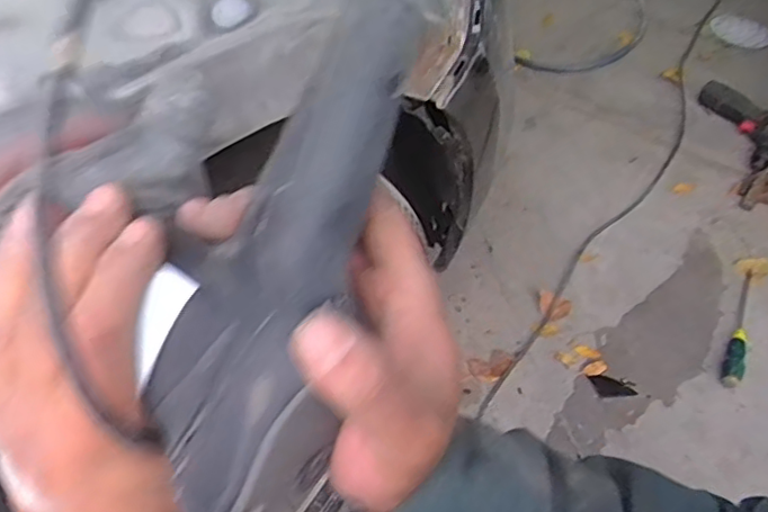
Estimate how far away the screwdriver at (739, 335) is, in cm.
106.8
